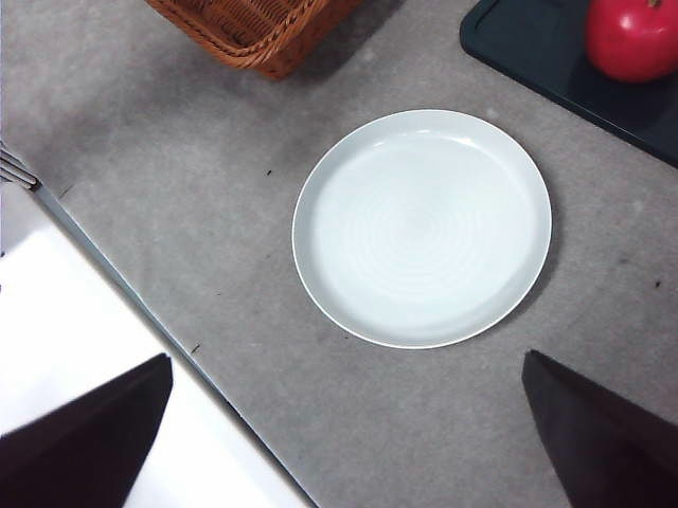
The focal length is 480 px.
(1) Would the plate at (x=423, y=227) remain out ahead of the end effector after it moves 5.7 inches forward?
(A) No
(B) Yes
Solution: (B) Yes
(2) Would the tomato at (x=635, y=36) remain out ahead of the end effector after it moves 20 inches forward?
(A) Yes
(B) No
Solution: (B) No
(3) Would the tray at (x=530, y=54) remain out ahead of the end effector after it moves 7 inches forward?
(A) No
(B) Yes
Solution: (B) Yes
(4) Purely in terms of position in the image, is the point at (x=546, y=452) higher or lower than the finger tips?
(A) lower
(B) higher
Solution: (A) lower
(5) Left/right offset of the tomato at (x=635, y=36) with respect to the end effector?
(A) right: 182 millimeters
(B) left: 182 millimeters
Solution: (A) right: 182 millimeters
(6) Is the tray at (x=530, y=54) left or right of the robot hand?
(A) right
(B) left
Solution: (A) right
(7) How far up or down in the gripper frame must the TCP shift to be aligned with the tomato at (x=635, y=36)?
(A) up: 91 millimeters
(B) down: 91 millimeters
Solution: (A) up: 91 millimeters
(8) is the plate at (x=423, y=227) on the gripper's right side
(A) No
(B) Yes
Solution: (B) Yes
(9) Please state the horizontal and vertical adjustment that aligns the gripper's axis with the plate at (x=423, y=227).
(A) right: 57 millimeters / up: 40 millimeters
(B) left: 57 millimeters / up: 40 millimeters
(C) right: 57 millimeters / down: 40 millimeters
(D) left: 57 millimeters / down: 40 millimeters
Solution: (C) right: 57 millimeters / down: 40 millimeters
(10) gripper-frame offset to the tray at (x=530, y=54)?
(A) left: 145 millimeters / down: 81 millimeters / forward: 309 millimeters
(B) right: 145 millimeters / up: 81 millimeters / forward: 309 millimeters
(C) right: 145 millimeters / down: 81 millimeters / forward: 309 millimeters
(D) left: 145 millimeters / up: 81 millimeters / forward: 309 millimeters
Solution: (B) right: 145 millimeters / up: 81 millimeters / forward: 309 millimeters
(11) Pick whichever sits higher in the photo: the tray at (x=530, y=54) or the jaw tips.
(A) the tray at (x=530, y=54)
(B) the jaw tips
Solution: (A) the tray at (x=530, y=54)
